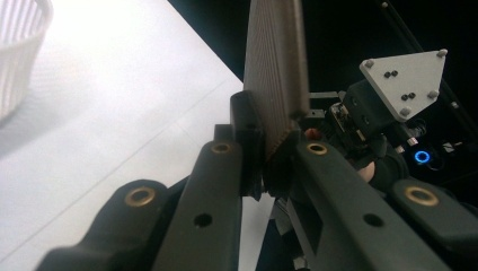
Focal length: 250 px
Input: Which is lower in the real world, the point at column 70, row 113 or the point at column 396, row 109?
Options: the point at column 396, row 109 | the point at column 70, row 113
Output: the point at column 70, row 113
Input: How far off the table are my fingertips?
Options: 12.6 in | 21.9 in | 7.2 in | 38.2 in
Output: 7.2 in
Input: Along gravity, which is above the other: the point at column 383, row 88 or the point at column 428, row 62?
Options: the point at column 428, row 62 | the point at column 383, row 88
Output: the point at column 428, row 62
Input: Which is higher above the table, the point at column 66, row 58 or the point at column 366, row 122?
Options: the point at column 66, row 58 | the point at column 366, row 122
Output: the point at column 366, row 122
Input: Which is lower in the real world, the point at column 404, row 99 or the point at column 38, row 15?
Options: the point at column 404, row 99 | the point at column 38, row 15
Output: the point at column 38, row 15
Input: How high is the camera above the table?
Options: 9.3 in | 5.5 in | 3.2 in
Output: 9.3 in
